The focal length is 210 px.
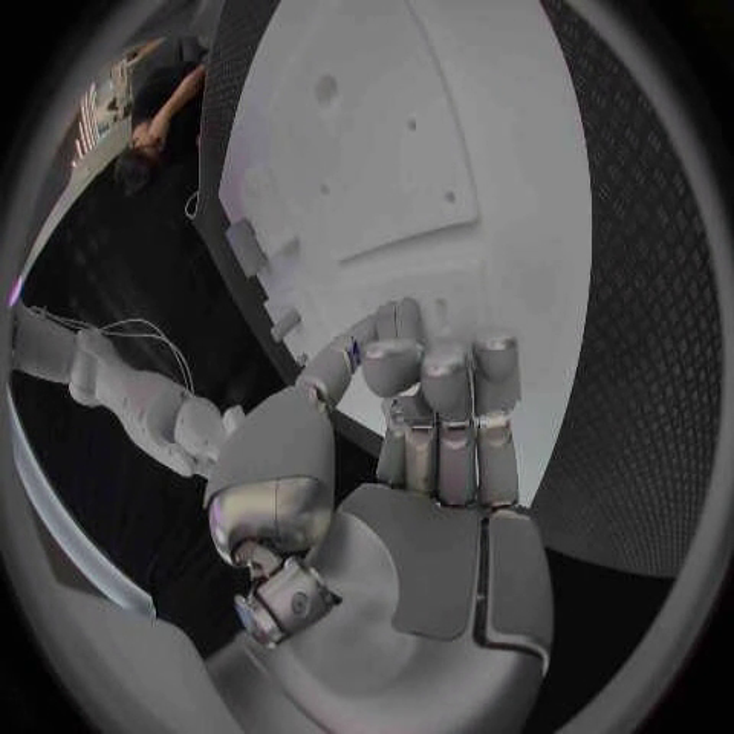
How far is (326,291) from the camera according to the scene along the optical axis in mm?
190

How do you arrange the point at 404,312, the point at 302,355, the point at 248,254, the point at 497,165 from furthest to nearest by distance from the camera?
1. the point at 302,355
2. the point at 248,254
3. the point at 404,312
4. the point at 497,165

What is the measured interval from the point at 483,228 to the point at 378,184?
0.187 feet

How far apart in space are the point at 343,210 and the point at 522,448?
0.199 m

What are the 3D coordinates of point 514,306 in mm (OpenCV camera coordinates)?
(75, -26, 92)

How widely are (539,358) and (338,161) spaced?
0.487 feet

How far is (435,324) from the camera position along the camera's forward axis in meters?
0.125

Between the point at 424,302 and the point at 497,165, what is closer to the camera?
the point at 497,165

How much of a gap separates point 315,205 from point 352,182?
0.145 feet

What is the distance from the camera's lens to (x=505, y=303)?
0.095m

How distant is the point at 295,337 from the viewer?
284 mm

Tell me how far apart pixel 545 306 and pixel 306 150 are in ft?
0.531

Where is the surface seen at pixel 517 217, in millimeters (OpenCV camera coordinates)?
(65, -53, 69)

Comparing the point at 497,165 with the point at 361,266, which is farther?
the point at 361,266

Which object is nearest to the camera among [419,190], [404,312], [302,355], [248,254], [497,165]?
[497,165]

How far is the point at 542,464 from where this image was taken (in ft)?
0.442

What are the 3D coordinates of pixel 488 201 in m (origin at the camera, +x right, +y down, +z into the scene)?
(0.053, -0.060, 0.074)

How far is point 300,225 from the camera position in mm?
157

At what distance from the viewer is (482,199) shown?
0.246 ft

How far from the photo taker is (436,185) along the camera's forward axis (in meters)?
0.078

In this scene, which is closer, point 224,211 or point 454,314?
point 454,314

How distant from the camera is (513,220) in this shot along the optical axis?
71 mm
